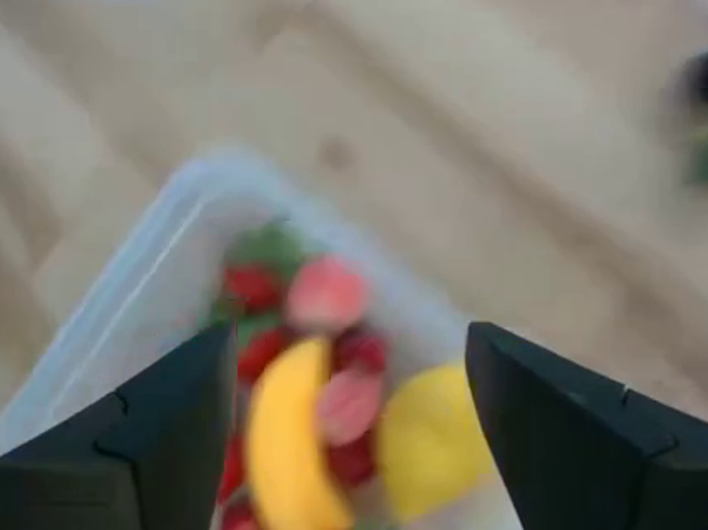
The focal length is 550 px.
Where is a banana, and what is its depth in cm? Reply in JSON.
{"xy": [286, 447], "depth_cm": 22.0}
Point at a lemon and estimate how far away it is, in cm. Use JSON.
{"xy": [429, 439], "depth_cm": 21.5}
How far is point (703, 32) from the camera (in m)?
0.222
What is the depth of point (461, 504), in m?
0.233
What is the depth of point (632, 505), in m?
0.063
